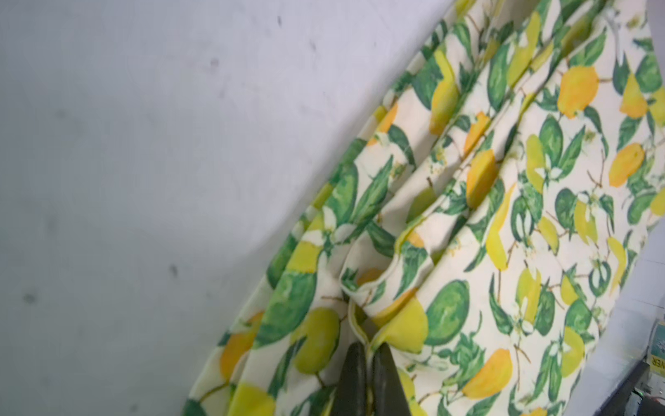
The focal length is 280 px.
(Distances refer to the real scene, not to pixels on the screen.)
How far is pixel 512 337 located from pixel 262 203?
11.7 centimetres

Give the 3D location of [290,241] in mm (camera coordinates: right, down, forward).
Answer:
(-12, 9, 84)

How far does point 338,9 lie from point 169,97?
0.049 meters

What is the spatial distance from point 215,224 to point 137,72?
3.5cm

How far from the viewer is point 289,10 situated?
7.2cm

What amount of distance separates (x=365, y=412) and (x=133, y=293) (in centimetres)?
6.0

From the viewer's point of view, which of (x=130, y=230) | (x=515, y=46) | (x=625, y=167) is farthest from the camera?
(x=625, y=167)

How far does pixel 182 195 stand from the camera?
71mm

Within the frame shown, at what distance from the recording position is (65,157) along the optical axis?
0.200ft

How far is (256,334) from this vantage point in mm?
80

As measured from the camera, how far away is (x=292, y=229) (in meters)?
0.085

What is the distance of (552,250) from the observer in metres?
0.124

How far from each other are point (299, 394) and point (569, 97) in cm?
14.8

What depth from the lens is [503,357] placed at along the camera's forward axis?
4.50 inches

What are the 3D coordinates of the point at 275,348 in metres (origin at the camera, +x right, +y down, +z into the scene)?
(-0.015, 0.037, 0.082)

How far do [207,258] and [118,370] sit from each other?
0.097ft

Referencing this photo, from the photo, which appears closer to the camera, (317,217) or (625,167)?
(317,217)

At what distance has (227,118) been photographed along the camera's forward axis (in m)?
0.071

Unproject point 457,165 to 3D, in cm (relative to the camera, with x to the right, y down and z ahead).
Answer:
(4.3, -1.4, 9.1)

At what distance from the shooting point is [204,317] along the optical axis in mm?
79

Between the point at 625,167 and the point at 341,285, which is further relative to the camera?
the point at 625,167

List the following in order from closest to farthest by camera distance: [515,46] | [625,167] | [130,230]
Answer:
[130,230] < [515,46] < [625,167]

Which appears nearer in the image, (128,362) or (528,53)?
(128,362)
